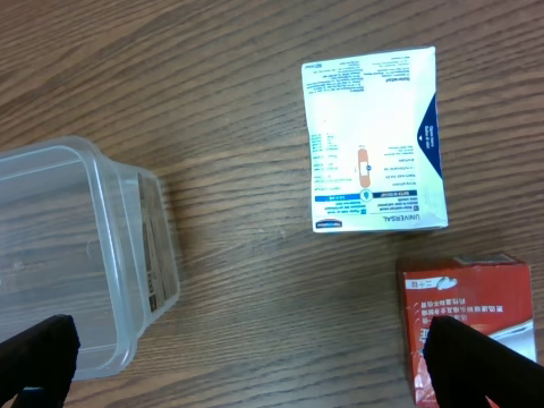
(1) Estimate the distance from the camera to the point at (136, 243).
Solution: 21.9 cm
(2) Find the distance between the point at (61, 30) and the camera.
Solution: 30.2 cm
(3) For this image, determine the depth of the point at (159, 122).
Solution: 29.1 cm
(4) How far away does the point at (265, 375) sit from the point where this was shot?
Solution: 28.3 cm
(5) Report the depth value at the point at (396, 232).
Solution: 26.6 cm
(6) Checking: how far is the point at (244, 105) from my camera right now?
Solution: 28.1 cm
